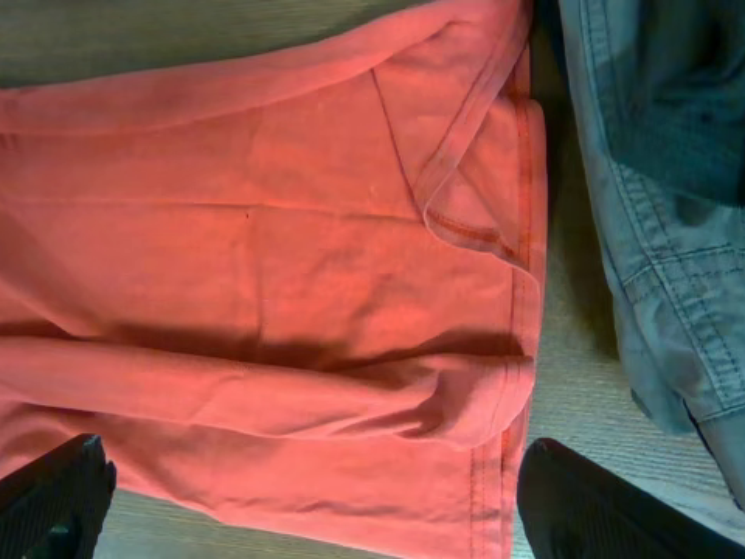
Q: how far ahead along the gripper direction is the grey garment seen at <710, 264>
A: I'd say 109 millimetres.
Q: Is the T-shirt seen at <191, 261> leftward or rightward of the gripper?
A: It's left for the T-shirt.
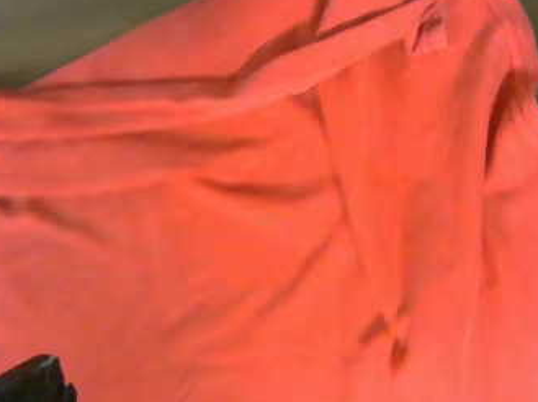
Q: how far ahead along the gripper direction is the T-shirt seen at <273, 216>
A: I'd say 233 millimetres.
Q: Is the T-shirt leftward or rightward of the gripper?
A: It's left for the T-shirt.
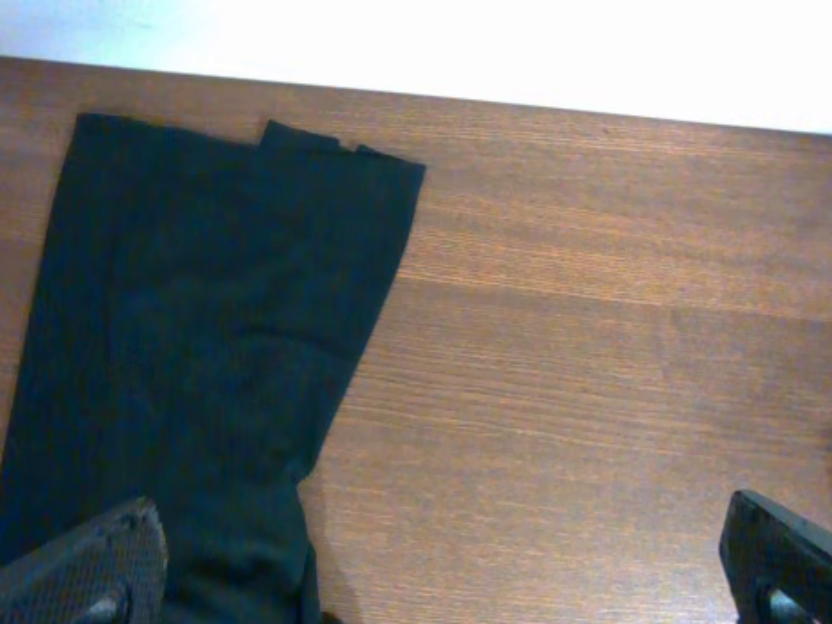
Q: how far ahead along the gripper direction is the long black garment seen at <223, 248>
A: I'd say 325 millimetres.
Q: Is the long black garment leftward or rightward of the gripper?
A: It's left for the long black garment.
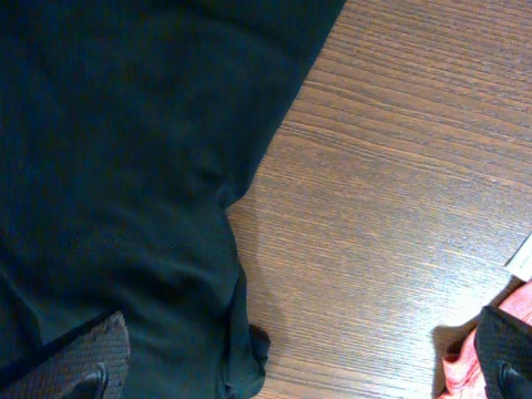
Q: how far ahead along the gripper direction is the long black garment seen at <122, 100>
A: I'd say 127 millimetres.
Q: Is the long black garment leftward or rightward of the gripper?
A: It's left for the long black garment.
